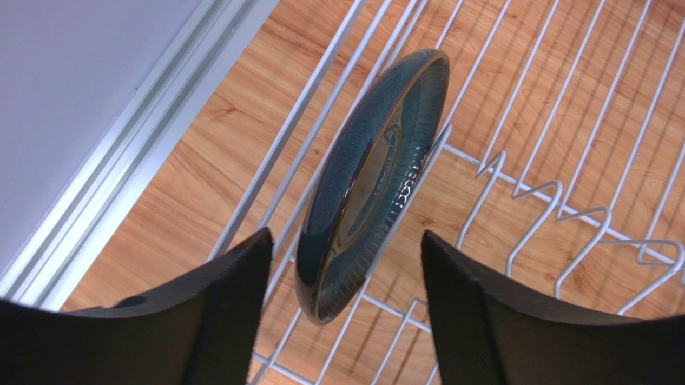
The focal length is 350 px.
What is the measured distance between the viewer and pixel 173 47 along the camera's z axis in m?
0.294

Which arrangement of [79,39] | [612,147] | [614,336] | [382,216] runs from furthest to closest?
[612,147]
[79,39]
[382,216]
[614,336]

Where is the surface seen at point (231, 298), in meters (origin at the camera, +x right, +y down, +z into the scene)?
(-0.031, 0.029, 0.097)

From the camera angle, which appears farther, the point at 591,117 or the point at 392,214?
the point at 591,117

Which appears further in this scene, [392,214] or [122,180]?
[122,180]

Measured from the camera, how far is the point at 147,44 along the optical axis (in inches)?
10.97

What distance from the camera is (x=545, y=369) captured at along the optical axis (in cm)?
5.7

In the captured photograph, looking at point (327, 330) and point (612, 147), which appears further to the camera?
point (612, 147)

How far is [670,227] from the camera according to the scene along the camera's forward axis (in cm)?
25.1

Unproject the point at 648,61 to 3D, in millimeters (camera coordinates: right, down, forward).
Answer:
(236, -101, 265)

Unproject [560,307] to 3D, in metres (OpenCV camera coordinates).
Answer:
(0.046, 0.024, 0.073)

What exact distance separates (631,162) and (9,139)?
424mm

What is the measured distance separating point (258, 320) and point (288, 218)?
0.382ft

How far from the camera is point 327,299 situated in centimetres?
16.1

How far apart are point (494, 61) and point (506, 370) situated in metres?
0.247

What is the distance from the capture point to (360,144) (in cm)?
11.1

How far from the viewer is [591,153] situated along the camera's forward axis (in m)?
0.255

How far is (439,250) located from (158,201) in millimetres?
200

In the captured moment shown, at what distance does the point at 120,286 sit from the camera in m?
0.233

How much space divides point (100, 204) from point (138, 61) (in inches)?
4.59

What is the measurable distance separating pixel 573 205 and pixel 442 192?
0.318 feet

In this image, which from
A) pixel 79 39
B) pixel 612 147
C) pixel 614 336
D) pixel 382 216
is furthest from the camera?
pixel 612 147

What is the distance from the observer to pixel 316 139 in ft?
0.815
